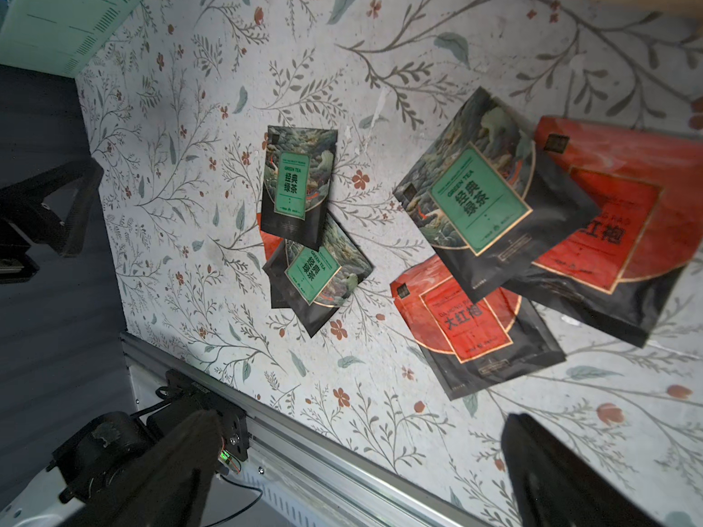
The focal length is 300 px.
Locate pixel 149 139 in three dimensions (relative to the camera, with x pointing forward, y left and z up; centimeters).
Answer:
(40.9, 26.5, 15.3)

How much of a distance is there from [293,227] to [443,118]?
147mm

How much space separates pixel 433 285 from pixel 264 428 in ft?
0.963

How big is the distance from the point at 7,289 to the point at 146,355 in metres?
0.219

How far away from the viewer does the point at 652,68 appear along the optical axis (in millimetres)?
126

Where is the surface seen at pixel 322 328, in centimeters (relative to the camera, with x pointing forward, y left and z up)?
(28.6, 2.6, -5.6)

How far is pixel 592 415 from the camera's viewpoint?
0.550 ft

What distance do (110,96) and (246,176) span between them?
324 mm

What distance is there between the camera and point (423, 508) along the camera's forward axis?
10.12 inches

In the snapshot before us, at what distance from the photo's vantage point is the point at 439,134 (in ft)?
0.613

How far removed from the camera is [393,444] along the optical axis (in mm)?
261

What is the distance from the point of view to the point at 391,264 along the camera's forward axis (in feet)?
0.748

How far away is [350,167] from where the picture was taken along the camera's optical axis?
0.761 ft

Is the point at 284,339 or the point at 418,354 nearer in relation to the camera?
the point at 418,354

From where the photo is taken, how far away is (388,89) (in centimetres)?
20.0

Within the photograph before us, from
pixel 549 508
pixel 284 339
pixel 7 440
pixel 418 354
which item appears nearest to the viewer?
pixel 549 508

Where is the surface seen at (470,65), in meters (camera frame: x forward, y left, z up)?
(0.168, -0.069, 0.106)

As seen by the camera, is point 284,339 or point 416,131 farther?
point 284,339

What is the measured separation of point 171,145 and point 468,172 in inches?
14.28

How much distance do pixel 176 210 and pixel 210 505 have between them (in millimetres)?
457

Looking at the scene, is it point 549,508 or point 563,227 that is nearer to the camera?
point 549,508

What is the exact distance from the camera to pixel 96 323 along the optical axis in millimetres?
598

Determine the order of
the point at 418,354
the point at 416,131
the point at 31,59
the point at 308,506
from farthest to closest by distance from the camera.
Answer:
the point at 31,59, the point at 308,506, the point at 418,354, the point at 416,131
